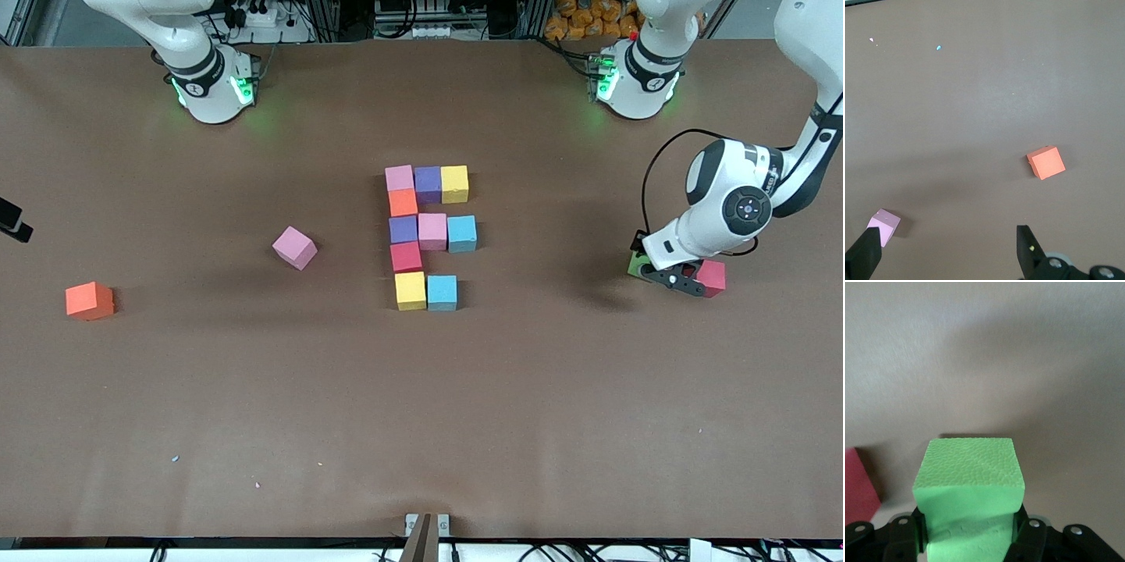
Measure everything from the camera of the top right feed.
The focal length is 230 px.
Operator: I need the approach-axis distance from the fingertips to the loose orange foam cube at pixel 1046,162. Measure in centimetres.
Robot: 37.2 cm
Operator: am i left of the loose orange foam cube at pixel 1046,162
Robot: yep
